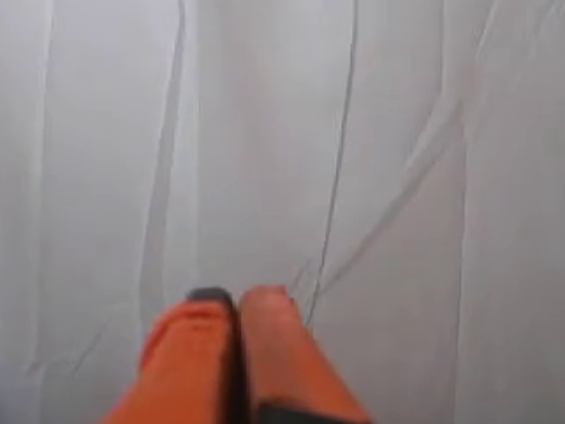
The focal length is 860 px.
Query: Depth estimate for point x=541, y=131, please. Report lengths in cm.
Result: Roughly 84.8 cm.
Query: Does point x=560, y=32 lie beyond 59 cm of the camera?
Result: Yes.
Query: What distance separates point x=474, y=152 from the camera? Report lengths in cm.
Result: Roughly 84.5 cm.
Query: Please determine how far apart point x=275, y=166 and point x=542, y=331 are. Report lengths in cm.
Result: Roughly 31.3 cm.
Query: I'm checking: point x=275, y=166 further than 100 cm from the camera?
Result: No.
Query: Point x=542, y=331 is how far from the camera? Report lengths in cm.
Result: Roughly 89.3 cm.
